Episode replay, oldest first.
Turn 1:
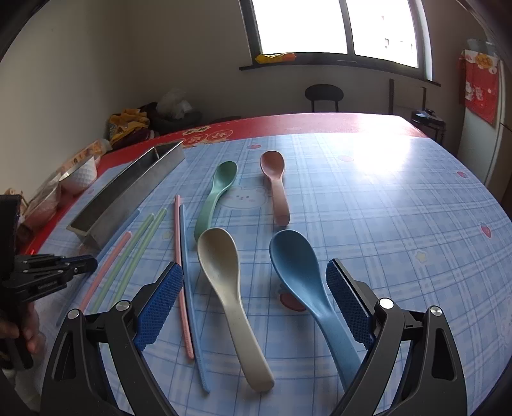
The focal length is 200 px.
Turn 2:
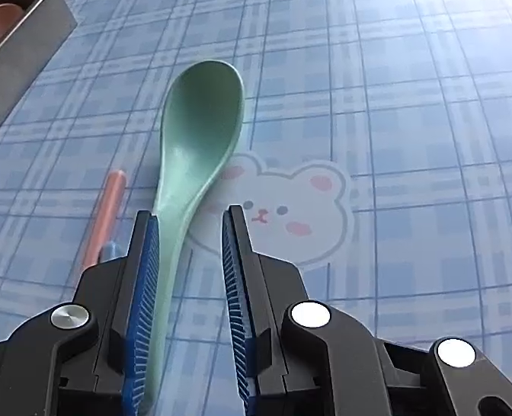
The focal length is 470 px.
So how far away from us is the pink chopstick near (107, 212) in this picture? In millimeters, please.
Looking through the camera, the pink chopstick near (107, 212) is about 189 mm away.
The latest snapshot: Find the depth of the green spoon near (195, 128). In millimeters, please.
Looking through the camera, the green spoon near (195, 128) is about 200 mm away.
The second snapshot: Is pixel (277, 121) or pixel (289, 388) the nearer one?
In the depth comparison of pixel (277, 121) and pixel (289, 388), the closer one is pixel (289, 388).
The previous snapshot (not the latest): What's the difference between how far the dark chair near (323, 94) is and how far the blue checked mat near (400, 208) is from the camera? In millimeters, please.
Subtracting the depth of the blue checked mat near (400, 208) from that of the dark chair near (323, 94) gives 803 mm.
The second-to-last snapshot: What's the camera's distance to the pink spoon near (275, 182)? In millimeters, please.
From where the picture was taken, the pink spoon near (275, 182) is about 234 mm away.
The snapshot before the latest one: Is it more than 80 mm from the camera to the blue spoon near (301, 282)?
yep
